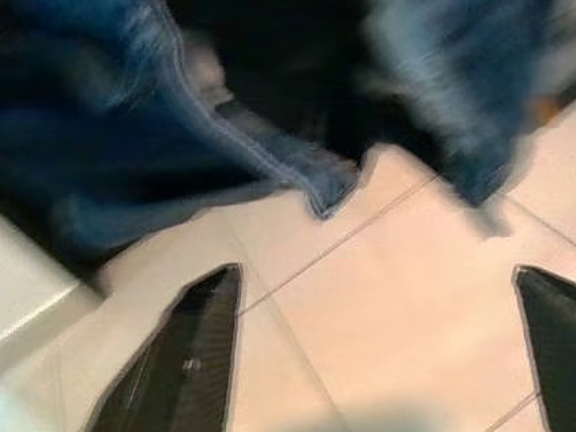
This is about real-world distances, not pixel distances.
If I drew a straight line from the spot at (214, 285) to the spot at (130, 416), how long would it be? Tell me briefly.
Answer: About 3 centimeters apart.
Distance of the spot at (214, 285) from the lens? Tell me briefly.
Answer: The spot at (214, 285) sits about 11 centimeters away.
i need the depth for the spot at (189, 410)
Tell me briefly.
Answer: Close to 8 centimeters.
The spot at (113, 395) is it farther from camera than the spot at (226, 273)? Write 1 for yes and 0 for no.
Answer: 0
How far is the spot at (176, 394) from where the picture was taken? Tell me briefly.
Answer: The camera is 8 centimeters from the spot at (176, 394).
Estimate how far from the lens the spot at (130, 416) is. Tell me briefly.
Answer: Estimated at 8 centimeters.
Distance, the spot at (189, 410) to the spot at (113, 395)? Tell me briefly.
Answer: Around 1 centimeter.
